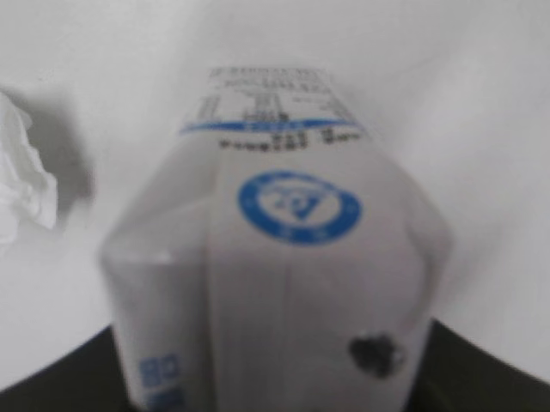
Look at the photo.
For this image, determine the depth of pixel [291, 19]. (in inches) It's about 4.9 in away.
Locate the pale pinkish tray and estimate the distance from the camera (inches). I don't see any pale pinkish tray in this image.
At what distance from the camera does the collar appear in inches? I can't tell, because I don't see any collar.
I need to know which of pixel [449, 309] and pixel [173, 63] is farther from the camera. Pixel [449, 309].
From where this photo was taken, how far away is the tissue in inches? The depth is 4.6 in.
